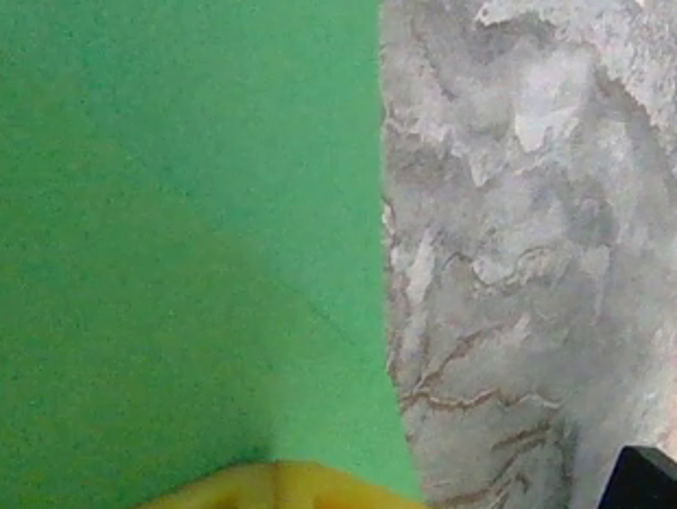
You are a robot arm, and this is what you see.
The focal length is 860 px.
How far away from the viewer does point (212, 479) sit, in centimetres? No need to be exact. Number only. 9
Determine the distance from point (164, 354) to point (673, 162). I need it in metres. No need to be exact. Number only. 0.14
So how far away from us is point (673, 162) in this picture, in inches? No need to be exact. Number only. 7
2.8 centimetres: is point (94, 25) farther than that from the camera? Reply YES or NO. YES.
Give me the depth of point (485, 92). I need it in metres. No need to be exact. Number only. 0.11
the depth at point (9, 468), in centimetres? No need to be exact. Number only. 7
